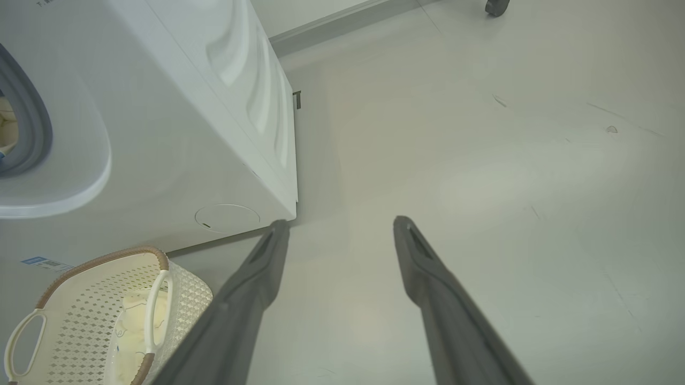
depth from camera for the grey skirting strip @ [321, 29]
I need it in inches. Approx. 34 in
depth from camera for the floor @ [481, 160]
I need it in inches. Approx. 20 in
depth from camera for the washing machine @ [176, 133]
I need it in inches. Approx. 12 in
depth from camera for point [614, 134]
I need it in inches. Approx. 18 in
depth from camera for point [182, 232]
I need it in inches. Approx. 19 in
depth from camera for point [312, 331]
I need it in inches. Approx. 17 in
